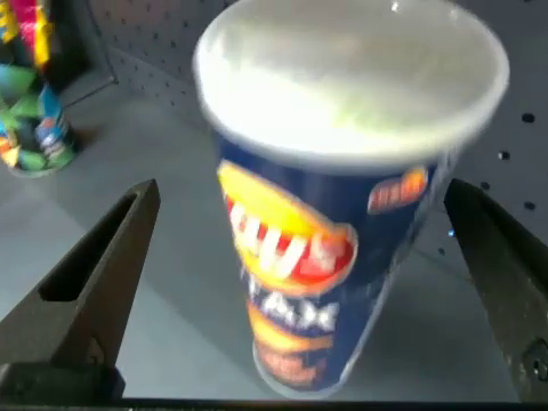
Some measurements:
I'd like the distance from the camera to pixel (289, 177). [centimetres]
about 7.6 cm
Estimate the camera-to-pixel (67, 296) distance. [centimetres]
about 8.3 cm
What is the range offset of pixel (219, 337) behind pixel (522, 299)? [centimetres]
about 16.8 cm
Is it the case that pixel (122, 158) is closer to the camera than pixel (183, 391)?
no
